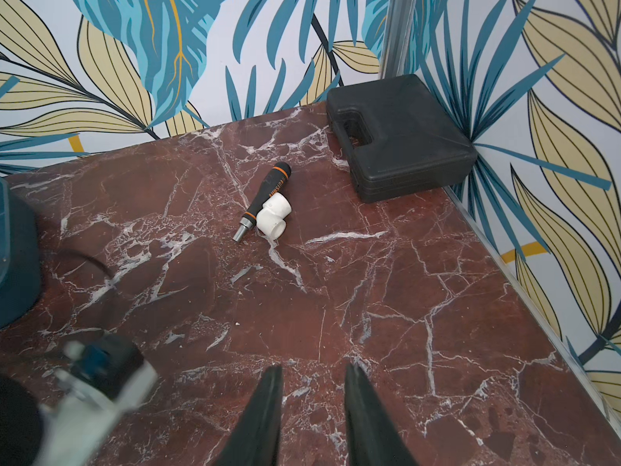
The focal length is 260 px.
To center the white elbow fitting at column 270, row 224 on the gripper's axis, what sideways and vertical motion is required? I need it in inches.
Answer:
In the gripper's own frame, pointing the fingers straight at the white elbow fitting at column 270, row 224 calls for a shift of 2.5 inches left and 3.2 inches down.
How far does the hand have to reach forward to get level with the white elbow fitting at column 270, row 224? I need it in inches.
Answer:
Around 11.6 inches forward.
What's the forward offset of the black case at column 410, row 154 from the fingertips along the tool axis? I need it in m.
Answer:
The black case at column 410, row 154: 0.350 meters.
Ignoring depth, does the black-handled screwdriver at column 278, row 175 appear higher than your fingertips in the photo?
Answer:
Yes.
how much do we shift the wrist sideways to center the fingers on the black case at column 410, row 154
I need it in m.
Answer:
Something like 0.150 meters right.
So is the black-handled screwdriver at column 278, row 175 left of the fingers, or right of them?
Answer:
Left, judging by the image.
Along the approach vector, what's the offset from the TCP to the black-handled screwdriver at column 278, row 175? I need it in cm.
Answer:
Something like 37.0 centimeters.
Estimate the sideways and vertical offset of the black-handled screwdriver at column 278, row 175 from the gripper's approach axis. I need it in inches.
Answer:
The gripper should go 2.3 inches left and 1.3 inches down.
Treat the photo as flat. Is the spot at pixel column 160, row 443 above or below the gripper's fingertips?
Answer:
In the photo, the spot at pixel column 160, row 443 is below the gripper's fingertips.
